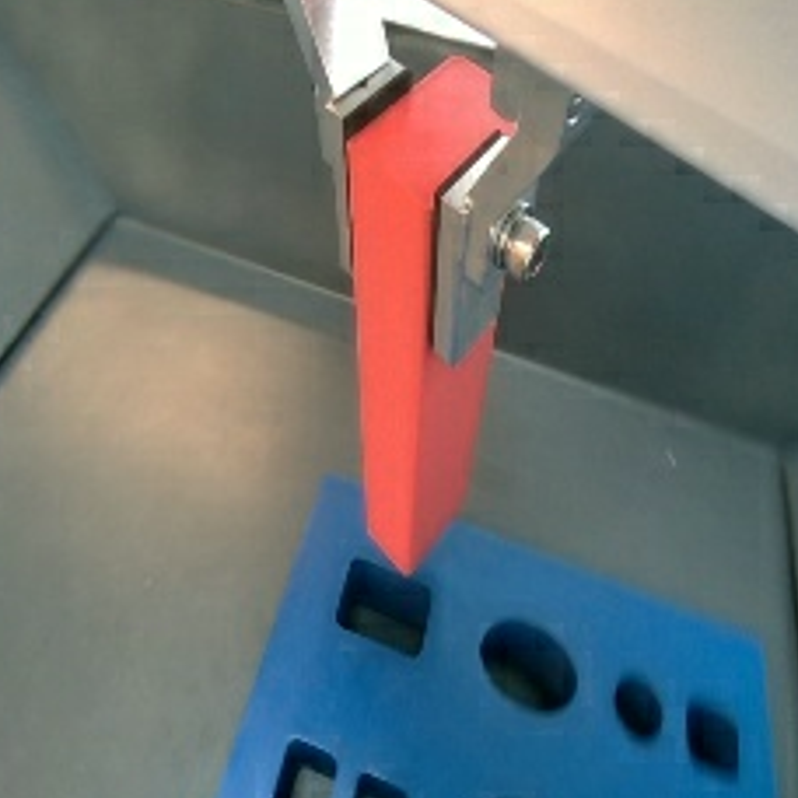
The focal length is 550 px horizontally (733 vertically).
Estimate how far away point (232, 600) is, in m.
0.316
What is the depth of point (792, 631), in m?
0.321
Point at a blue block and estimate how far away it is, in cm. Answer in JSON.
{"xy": [579, 708], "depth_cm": 24.8}
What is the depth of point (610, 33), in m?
0.069
